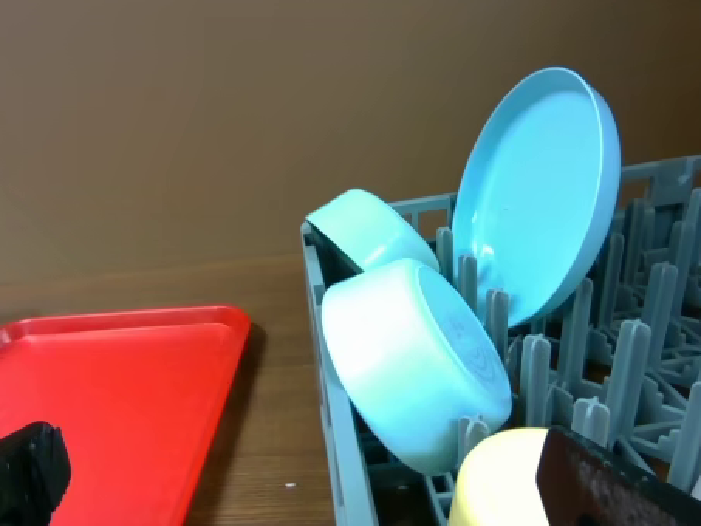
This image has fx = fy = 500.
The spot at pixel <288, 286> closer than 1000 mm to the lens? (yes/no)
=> Yes.
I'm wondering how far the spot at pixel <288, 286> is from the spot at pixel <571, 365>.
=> 298 mm.
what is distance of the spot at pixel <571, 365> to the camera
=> 348 mm.
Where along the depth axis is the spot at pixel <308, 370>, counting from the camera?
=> 415 mm.
